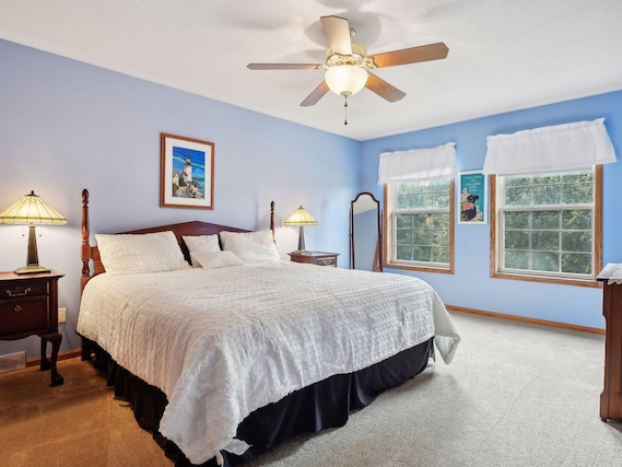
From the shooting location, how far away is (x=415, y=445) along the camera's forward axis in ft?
6.03

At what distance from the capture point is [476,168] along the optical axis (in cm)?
452

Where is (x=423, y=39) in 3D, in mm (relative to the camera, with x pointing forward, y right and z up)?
(2638, 813, 1395)

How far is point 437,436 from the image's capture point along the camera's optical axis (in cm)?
191

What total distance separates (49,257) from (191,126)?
1.75 metres

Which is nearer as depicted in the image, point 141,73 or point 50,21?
point 50,21

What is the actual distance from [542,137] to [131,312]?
4.22 m

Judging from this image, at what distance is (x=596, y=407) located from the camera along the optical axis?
7.21 ft

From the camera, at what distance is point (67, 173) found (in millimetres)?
3052

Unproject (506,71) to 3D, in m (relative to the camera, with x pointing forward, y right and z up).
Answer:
(3.15, 1.69, 1.40)

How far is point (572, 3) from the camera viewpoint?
2.17 m

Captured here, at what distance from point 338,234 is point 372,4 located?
3.57 metres

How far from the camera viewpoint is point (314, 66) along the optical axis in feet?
8.34

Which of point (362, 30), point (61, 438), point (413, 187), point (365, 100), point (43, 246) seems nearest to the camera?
point (61, 438)

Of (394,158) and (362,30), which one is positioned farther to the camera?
(394,158)

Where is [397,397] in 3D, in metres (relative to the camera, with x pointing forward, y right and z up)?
(2.35, 0.55, -1.05)

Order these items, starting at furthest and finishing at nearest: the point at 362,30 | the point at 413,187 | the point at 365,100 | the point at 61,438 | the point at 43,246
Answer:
the point at 413,187 → the point at 365,100 → the point at 43,246 → the point at 362,30 → the point at 61,438

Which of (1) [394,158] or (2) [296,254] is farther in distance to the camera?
(1) [394,158]

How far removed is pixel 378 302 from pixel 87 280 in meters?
2.34

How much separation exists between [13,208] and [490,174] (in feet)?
14.9

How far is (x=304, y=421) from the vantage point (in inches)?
76.6

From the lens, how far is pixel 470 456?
1.75 m

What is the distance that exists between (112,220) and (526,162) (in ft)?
13.9
